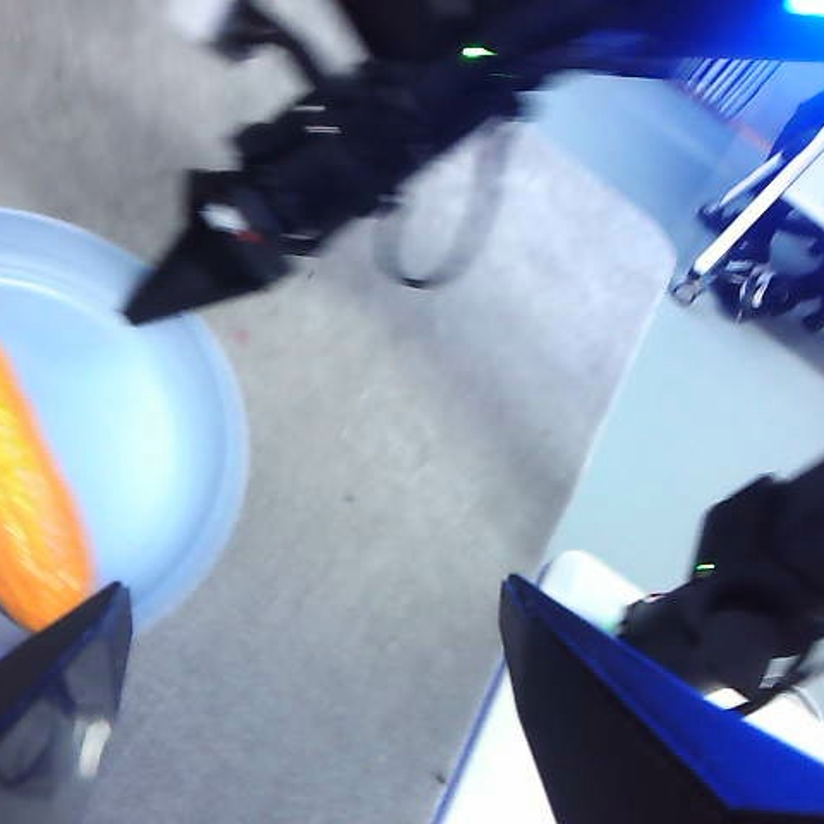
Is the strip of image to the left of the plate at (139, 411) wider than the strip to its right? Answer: No
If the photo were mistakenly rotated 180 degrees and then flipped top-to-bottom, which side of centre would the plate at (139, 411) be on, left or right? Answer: Right
